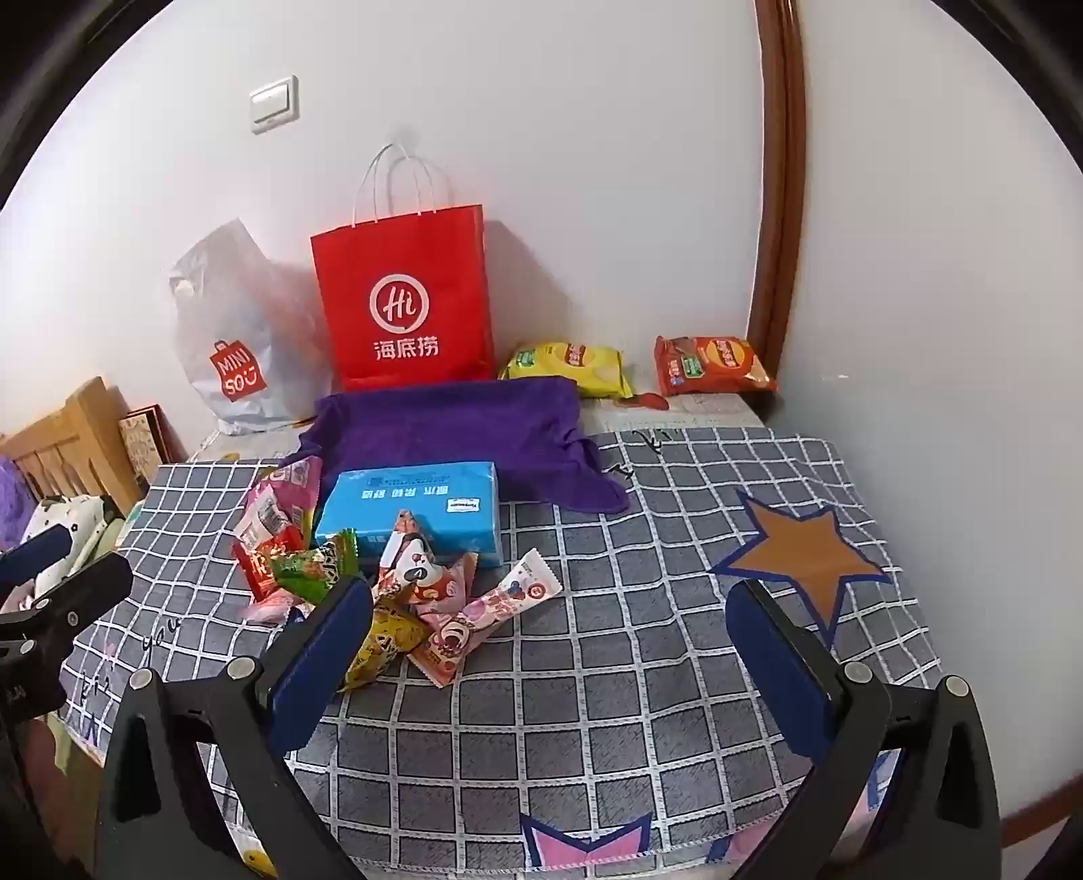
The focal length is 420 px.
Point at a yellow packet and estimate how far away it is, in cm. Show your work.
Position in the image: (595, 367)
Opposite edges: (508, 362), (623, 375)
Size in pixels = √((623 - 508)² + (375 - 362)²) = 116 px
Physical size ≈ 16.8 cm
Distance from the camera = focal length × physical size / size in pixels = 420 × 16.8 / 116 = 60.8 cm
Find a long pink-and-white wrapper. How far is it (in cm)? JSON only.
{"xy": [532, 581], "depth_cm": 30.1}
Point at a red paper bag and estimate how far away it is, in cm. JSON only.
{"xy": [404, 292], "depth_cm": 49.3}
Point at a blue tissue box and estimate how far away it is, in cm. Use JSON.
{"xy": [453, 502], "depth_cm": 33.3}
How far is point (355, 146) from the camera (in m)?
0.437
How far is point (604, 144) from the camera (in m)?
0.482
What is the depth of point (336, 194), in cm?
47.9
